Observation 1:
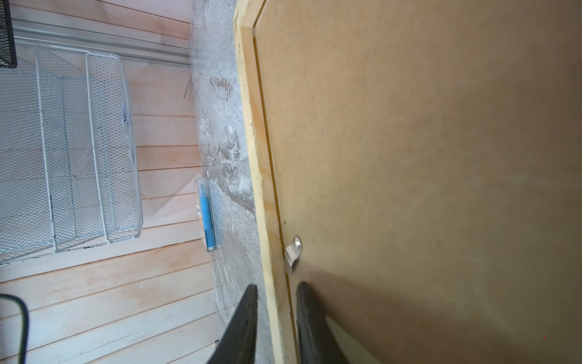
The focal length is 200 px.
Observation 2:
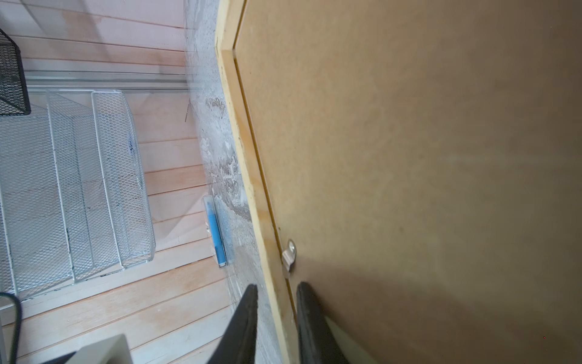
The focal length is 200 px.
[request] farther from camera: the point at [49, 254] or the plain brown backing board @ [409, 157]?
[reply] The point at [49, 254]
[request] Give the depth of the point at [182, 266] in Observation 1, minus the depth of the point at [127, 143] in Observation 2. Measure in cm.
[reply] 10.2 cm
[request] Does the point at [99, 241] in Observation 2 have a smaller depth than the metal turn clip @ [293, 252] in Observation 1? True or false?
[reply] False
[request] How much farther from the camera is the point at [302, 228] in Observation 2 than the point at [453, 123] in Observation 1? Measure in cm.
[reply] 4.4 cm
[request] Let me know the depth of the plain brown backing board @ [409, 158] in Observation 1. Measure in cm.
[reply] 4.9 cm
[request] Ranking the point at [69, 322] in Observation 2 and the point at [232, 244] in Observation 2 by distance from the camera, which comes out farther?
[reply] The point at [69, 322] in Observation 2
